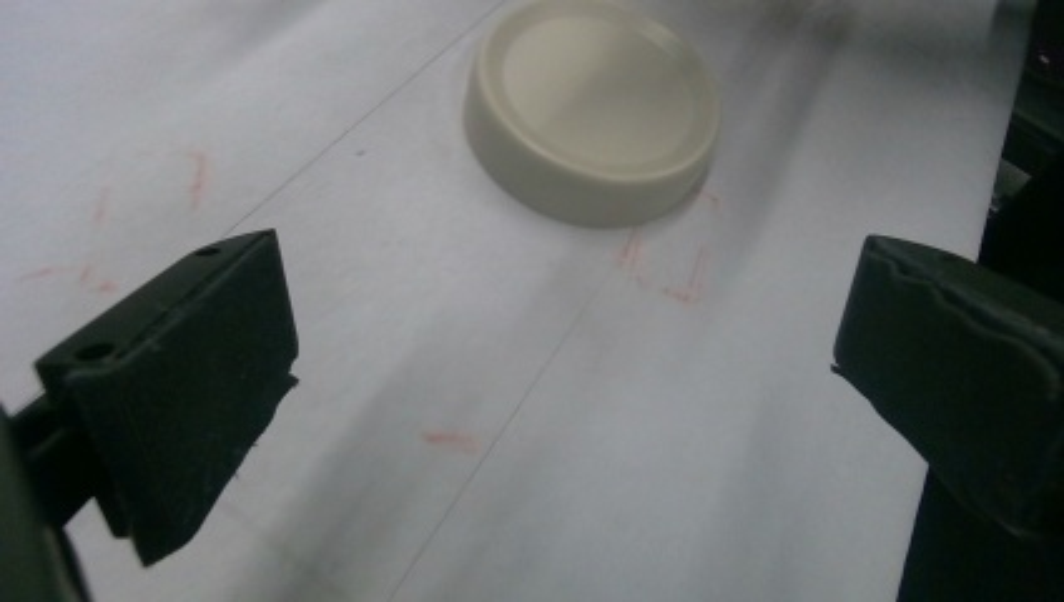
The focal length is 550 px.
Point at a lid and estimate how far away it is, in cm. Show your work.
Position in the image: (593, 106)
Opposite edges: (470, 83), (711, 143)
Size in pixels = √((711 - 470)² + (143 - 83)²) = 248 px
Physical size ≈ 7.8 cm
Distance from the camera = focal length · physical size / size in pixels = 550 · 7.8 / 248 = 17.3 cm
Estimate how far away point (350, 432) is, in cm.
13.2
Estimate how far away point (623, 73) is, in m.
0.182
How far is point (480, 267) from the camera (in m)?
0.158
